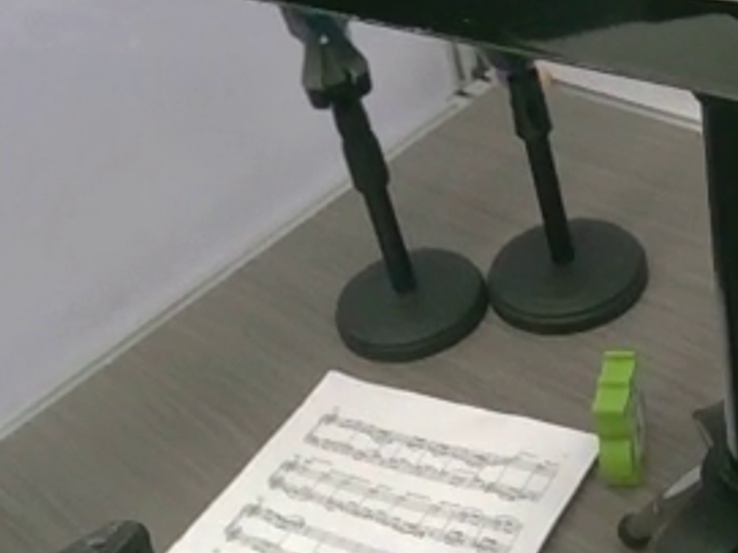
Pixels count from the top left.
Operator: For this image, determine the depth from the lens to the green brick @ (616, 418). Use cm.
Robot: 62.7
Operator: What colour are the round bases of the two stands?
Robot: The round bases are black.
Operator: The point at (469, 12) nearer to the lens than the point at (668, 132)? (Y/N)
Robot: Y
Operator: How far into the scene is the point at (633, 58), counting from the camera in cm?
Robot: 16.9
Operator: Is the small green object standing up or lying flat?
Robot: The green object is standing upright.
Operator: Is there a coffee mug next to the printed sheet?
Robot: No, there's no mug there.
